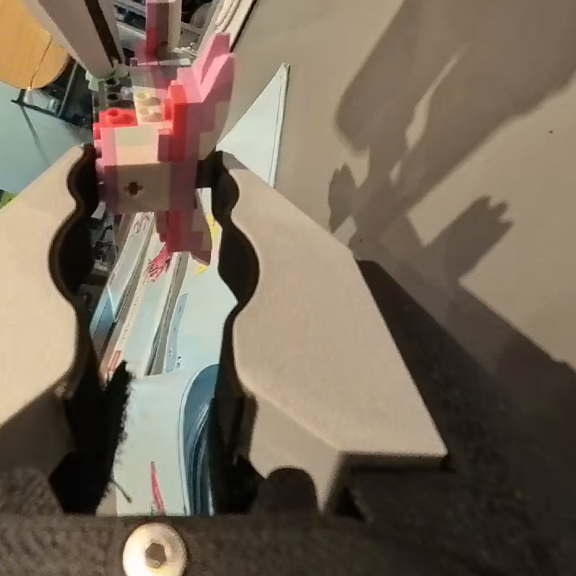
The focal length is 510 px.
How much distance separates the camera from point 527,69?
6.28 inches

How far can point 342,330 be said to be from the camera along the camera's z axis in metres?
0.087

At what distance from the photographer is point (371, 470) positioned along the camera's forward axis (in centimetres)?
7.1

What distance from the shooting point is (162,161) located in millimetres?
114

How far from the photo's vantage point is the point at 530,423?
5.34 inches

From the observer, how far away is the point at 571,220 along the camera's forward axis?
13.8cm

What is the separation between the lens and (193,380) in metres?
0.243
